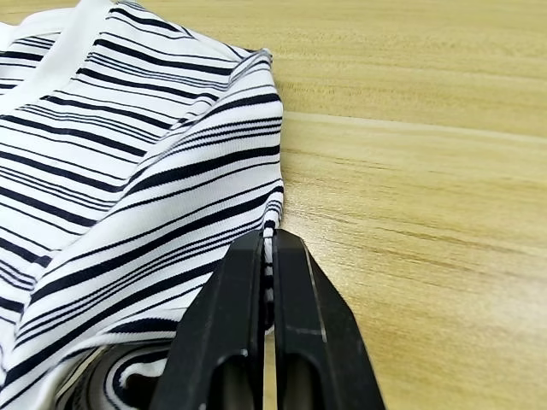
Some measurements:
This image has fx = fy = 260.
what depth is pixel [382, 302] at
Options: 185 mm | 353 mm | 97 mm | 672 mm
97 mm
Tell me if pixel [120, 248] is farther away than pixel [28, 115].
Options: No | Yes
No
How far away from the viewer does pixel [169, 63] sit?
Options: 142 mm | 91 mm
142 mm
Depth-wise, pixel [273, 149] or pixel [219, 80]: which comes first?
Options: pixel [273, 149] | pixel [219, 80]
pixel [273, 149]
